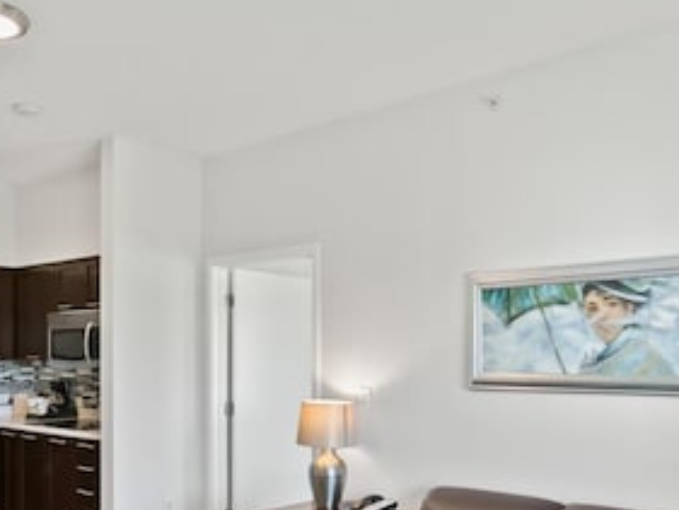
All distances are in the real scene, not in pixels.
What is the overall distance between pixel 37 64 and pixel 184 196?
1.69 m

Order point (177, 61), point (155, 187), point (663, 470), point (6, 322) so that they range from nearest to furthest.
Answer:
point (663, 470) → point (177, 61) → point (155, 187) → point (6, 322)

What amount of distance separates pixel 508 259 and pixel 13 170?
3.89 m

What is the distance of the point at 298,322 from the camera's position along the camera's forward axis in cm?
561

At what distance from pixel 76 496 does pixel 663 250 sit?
3915mm

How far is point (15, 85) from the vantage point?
385 centimetres

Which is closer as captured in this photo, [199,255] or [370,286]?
[370,286]

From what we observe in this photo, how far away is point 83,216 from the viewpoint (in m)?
5.62

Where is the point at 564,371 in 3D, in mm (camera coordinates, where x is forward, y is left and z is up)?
(3359, -1025, -542)

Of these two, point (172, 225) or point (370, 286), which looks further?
point (172, 225)

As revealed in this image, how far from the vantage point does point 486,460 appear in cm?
358

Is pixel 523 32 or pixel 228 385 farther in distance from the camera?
pixel 228 385

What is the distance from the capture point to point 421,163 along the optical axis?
4.07 metres

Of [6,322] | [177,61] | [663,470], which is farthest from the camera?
[6,322]

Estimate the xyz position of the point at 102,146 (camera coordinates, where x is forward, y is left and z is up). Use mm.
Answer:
(4852, 1541, 682)

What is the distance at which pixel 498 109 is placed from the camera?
3790mm

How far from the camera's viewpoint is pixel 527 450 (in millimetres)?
3439

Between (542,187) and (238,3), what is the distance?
161 centimetres

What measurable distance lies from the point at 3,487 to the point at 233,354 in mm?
2158

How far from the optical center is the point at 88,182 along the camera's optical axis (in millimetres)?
5634

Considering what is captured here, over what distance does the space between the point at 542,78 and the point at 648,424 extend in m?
1.67

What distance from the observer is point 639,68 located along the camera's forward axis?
3.35 m

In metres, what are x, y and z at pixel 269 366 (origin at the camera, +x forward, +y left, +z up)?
(5.34, 0.52, -0.83)
